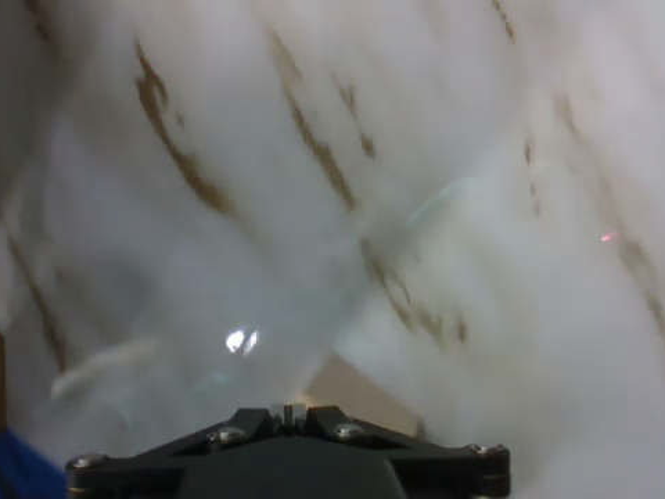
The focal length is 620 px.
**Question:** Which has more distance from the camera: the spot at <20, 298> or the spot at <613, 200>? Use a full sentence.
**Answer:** Of the spot at <613, 200> and the spot at <20, 298>, the one farther from the camera is the spot at <20, 298>.

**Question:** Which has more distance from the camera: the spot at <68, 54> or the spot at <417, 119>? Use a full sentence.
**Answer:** Of the spot at <417, 119> and the spot at <68, 54>, the one farther from the camera is the spot at <68, 54>.

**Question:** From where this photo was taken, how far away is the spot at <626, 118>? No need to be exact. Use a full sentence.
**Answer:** The spot at <626, 118> has a depth from the camera of 27 centimeters.

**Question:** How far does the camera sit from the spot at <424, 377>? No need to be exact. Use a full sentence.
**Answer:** The spot at <424, 377> has a depth from the camera of 32 centimeters.

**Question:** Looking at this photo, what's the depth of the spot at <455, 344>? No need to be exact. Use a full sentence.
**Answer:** The camera sees the spot at <455, 344> at a depth of 31 centimeters.

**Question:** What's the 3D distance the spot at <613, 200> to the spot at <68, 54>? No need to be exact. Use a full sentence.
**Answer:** The 3D distance between the spot at <613, 200> and the spot at <68, 54> comes to 29 centimeters.

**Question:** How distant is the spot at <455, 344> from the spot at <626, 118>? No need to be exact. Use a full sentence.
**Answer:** The 3D distance between the spot at <626, 118> and the spot at <455, 344> comes to 13 centimeters.

